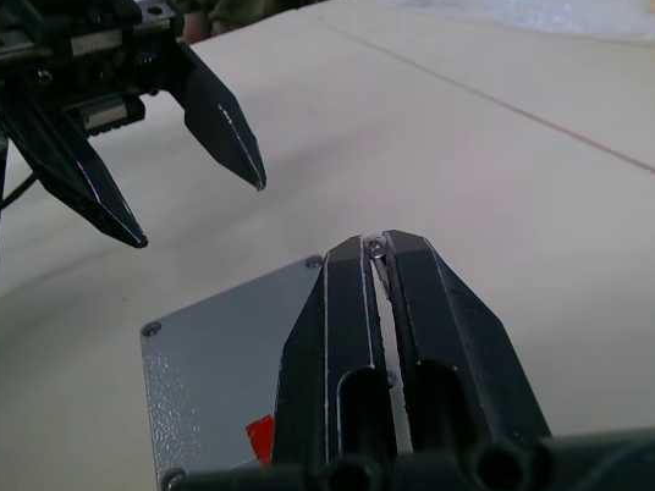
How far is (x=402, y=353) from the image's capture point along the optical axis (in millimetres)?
69

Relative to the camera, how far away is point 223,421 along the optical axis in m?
0.128

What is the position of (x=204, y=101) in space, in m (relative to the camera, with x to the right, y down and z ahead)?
(-0.051, -0.059, 0.196)

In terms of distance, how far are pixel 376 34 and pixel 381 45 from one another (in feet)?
0.132

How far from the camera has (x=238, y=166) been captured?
186 millimetres

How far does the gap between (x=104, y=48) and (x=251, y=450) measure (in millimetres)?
148

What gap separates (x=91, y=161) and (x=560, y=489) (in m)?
0.169

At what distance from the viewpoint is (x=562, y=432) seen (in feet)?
0.578

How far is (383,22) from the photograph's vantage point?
56.5cm

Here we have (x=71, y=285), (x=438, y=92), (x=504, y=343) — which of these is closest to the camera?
(x=504, y=343)

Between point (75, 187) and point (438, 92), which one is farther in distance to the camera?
point (438, 92)

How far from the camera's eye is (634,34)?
414 mm

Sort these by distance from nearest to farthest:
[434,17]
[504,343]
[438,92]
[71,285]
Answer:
[504,343], [71,285], [438,92], [434,17]

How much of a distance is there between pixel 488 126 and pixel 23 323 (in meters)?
0.324

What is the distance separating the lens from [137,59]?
0.190 metres

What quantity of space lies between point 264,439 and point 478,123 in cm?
29.1

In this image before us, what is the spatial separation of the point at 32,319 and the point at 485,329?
0.284 m

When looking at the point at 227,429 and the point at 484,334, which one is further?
the point at 227,429

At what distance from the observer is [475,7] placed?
54.3 centimetres

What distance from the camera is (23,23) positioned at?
158 mm

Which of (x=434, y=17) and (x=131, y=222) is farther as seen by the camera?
(x=434, y=17)

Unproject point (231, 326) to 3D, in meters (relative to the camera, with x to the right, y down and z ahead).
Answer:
(-0.030, 0.026, 0.153)

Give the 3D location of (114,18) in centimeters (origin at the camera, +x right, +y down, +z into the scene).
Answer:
(-7.6, -8.1, 16.8)
